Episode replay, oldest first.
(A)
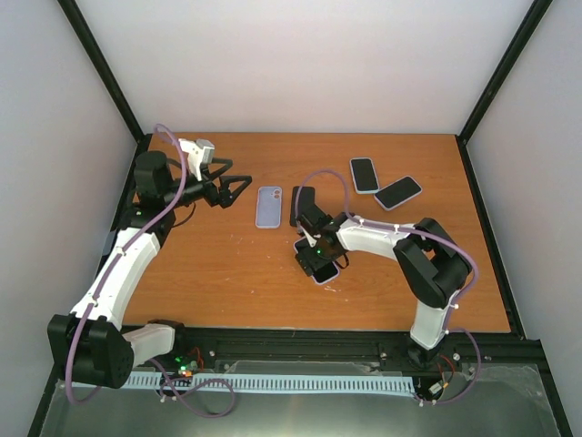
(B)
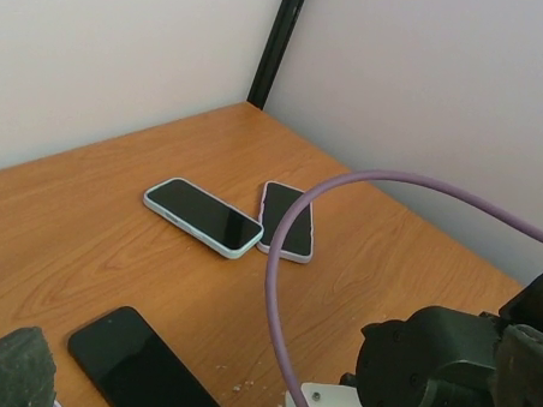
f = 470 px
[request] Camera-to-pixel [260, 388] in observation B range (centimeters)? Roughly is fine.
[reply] 46 cm
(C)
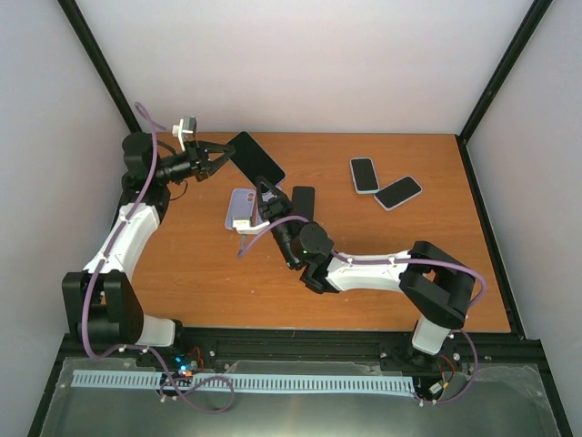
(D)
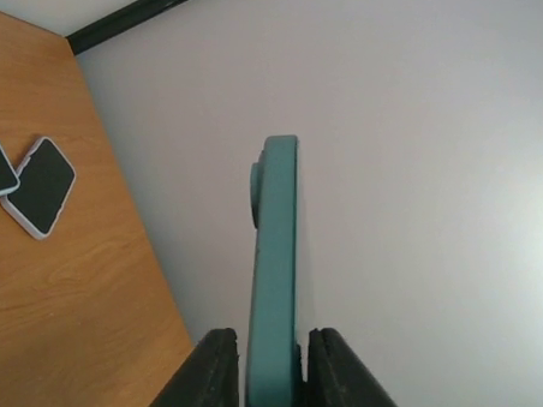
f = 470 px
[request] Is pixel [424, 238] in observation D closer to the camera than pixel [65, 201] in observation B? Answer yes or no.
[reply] no
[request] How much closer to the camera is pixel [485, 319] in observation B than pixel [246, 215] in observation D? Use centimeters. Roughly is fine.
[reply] 61 cm
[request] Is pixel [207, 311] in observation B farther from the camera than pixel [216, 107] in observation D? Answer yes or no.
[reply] no
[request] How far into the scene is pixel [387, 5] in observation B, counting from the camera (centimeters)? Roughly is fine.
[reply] 78 cm
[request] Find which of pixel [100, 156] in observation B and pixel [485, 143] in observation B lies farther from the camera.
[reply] pixel [485, 143] in observation B
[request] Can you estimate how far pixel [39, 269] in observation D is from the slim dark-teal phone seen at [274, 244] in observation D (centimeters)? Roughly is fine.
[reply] 54 cm
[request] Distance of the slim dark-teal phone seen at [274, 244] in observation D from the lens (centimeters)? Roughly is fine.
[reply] 9 cm
